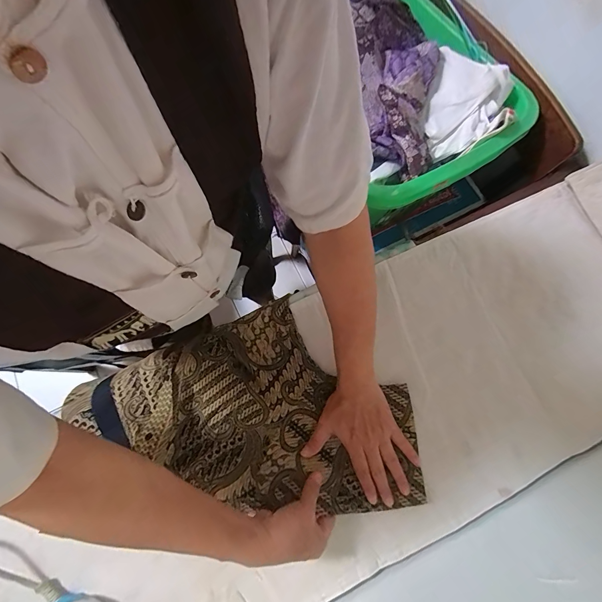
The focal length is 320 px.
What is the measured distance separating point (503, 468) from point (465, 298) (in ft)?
0.86

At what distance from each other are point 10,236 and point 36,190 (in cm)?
3.3

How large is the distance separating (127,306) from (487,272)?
550mm

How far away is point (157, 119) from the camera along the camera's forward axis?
20.1 centimetres

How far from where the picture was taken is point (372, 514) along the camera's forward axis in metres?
0.46

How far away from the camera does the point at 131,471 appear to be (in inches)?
12.61

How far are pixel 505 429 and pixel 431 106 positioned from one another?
56.1 cm

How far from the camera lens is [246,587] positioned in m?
0.44

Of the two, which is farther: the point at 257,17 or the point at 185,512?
the point at 185,512

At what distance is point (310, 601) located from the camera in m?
0.44

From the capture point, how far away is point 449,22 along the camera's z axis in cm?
63.2

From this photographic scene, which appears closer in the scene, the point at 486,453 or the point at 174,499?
the point at 174,499

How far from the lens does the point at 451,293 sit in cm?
54.6

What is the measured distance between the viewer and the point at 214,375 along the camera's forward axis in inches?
19.35

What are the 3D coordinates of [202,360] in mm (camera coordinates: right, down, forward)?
(-153, 92, 500)

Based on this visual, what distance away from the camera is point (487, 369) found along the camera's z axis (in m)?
0.52

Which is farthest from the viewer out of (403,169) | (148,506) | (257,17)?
(403,169)

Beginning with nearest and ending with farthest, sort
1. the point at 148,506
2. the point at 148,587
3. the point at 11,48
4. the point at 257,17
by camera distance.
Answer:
1. the point at 11,48
2. the point at 257,17
3. the point at 148,506
4. the point at 148,587

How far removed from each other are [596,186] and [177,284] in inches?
27.70

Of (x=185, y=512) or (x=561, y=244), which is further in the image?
(x=561, y=244)

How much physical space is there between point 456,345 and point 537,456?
0.19m

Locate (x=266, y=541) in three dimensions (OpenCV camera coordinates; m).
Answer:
(-0.039, 0.273, 0.364)

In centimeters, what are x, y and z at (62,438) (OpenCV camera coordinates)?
(-22.3, 12.9, 30.1)
